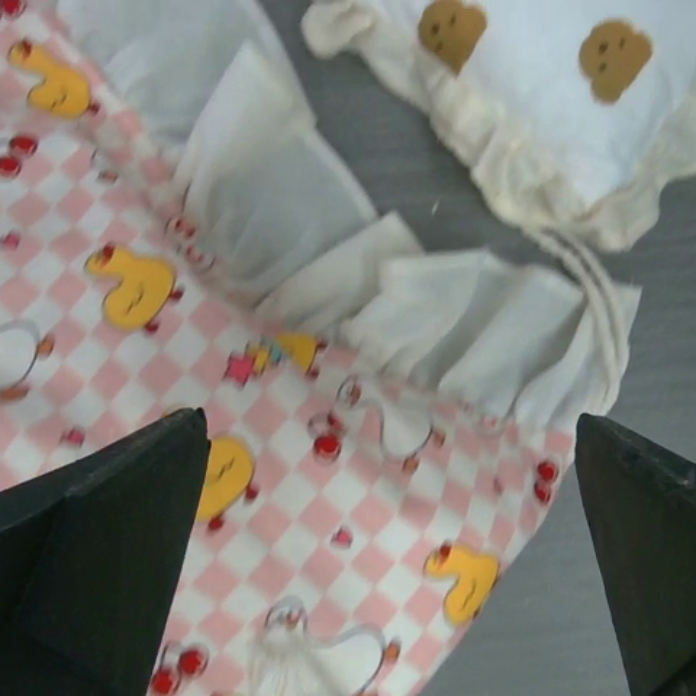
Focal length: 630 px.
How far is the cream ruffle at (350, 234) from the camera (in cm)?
35.5
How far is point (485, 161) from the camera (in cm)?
32.9
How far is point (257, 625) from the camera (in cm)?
27.2
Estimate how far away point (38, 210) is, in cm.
29.9
